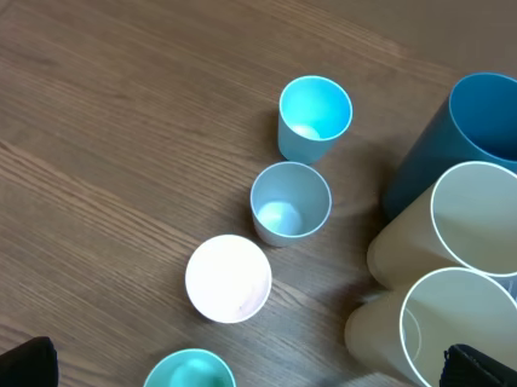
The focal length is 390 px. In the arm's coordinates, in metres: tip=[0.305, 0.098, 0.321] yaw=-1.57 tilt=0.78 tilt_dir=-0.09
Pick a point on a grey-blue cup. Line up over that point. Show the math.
Grey-blue cup: pixel (291, 198)
Going straight down, the gripper lands at: (222, 351)
Error right in the picture ≈ 0.070 m
Error up in the picture ≈ 0.161 m
Picture right, in the arm's axes = (cos(yaw), sin(yaw)) = (cos(-1.57), sin(-1.57)) = (0.001, -1.000)
Picture up, in the arm's axes = (-sin(yaw), cos(yaw)) = (1.000, 0.001)
Move = error right * picture right + error up * picture up = 0.070 * (0.001, -1.000) + 0.161 * (1.000, 0.001) = (0.161, -0.070) m
Goal = tip + move = (0.305, 0.098) + (0.161, -0.070) = (0.466, 0.028) m
Distance to move = sqrt(0.161^2 + (-0.070)^2) = 0.176 m
Lined up before moving (within 0.02 m)? 0.176 >= 0.02, so no
